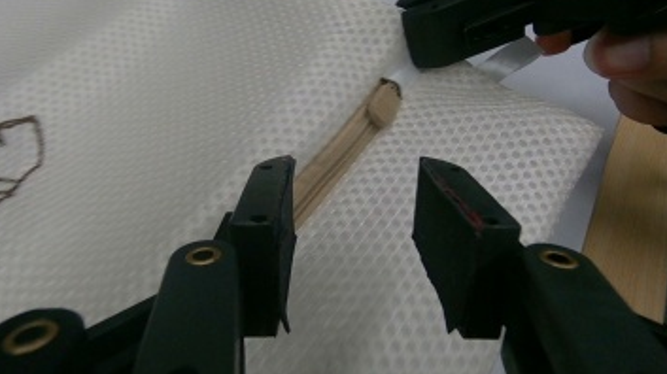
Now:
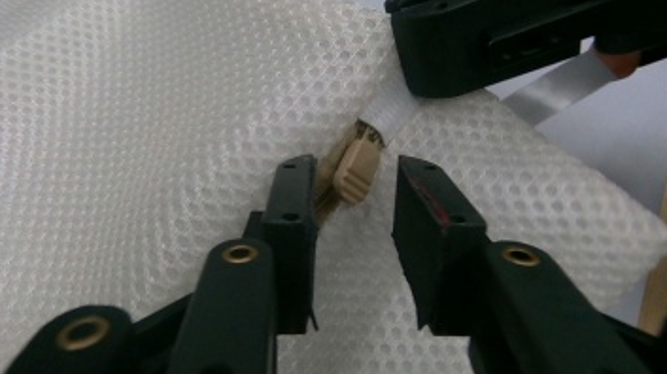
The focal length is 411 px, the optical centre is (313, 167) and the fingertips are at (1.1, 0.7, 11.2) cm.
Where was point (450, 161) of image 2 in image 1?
[450, 114]
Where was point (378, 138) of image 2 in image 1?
[397, 89]
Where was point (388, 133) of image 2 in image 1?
[403, 86]
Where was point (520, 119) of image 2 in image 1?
[489, 78]
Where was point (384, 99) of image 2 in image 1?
[397, 64]
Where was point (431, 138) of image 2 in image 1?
[434, 92]
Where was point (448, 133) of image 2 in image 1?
[445, 88]
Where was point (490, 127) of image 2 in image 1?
[472, 83]
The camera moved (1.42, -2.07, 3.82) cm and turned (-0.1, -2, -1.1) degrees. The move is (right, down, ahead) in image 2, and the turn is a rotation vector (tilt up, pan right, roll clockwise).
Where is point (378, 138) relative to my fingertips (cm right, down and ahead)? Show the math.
In image 1: (397, 89)
Lens distortion: small
Without the rotation = (397, 89) rotated by (0.1, 2, 1.1) degrees = (414, 89)
Parallax in y = 89 − 138 = -49 px
Pixels from centre = 89 − 167 = -78 px
Depth = (focal length × move down − pixels from centre × move ahead) / parallax = (411 × (-2.07) − (-78) × 3.82) / (-49) = (-850.77 − (-297.96)) / (-49) = -552.81 / (-49) = 11.3 cm
Right of the camera = (x − centre x) × depth / focal length = (378 − 313) × 11.3 / 411 = 1.8 cm
Down from the camera = (y − centre y) × depth / focal length = (138 − 167) × 11.3 / 411 = -0.8 cm
Offset = (right, down, depth) − fingertips = (1.8, -0.8, 11.3) − (1.1, 0.7, 11.2) = (0.7, -1.5, 0.1) cm
Is that point where the fingertips would close? maybe
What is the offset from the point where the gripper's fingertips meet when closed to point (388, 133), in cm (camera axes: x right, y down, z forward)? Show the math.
In image 1: (403, 86)
Lens distortion: small
Without the rotation = (403, 86) rotated by (0.1, 2, 1.1) degrees = (420, 86)
Parallax in y = 86 − 133 = -47 px
Pixels from centre = 86 − 167 = -81 px
Depth = (focal length × move down − pixels from centre × move ahead) / parallax = (411 × (-2.07) − (-81) × 3.82) / (-47) = (-850.77 − (-309.42)) / (-47) = -541.35 / (-47) = 11.5 cm
Right of the camera = (x − centre x) × depth / focal length = (388 − 313) × 11.5 / 411 = 2.1 cm
Down from the camera = (y − centre y) × depth / focal length = (133 − 167) × 11.5 / 411 = -1.0 cm
Offset = (right, down, depth) − fingertips = (2.1, -1.0, 11.5) − (1.1, 0.7, 11.2) = (1.0, -1.7, 0.3) cm
Is that point where the fingertips would close? maybe
